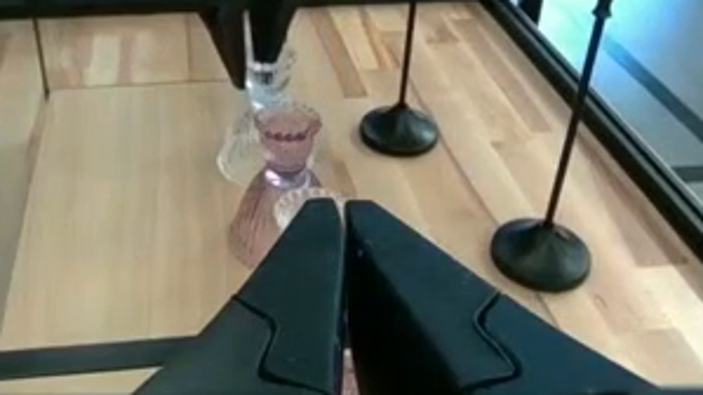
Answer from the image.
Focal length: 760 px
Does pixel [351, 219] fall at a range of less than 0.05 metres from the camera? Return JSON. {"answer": false}
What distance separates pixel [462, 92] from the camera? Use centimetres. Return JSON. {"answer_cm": 74.4}
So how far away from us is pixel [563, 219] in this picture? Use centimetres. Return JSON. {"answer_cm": 60.4}
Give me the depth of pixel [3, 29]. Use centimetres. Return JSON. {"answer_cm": 78.6}
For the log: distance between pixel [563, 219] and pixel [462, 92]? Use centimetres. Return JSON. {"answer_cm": 19.1}
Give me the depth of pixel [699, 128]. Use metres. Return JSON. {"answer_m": 2.349}
